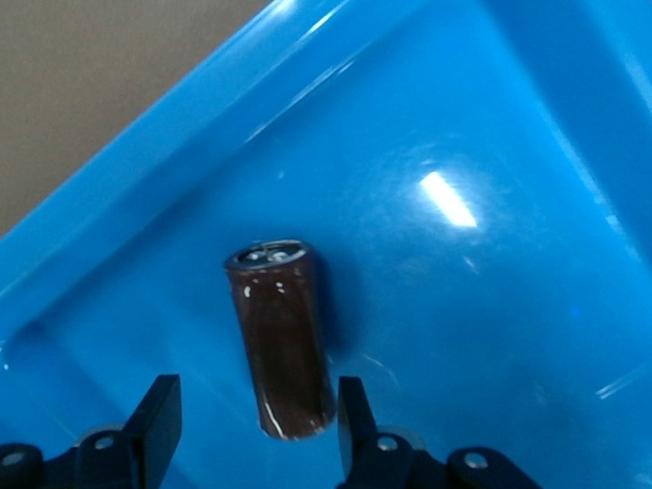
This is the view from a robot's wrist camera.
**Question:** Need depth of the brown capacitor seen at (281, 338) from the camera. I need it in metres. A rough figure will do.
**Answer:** Roughly 0.15 m.

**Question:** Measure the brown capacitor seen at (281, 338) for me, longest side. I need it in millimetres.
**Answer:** I'd put the brown capacitor seen at (281, 338) at 65 mm.

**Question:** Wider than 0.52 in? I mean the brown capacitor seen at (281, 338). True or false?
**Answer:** true

